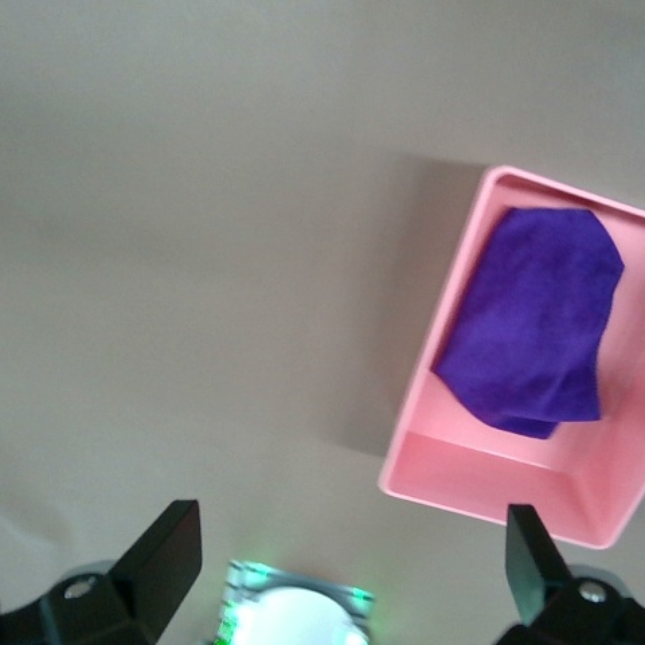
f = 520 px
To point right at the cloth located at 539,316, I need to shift 6.2 in right and 1.1 in up.
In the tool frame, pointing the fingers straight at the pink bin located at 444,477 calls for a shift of 2.7 in right and 5.7 in down.
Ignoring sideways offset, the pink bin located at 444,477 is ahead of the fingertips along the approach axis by 14.4 in.
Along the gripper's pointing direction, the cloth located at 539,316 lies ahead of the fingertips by 13.8 in.
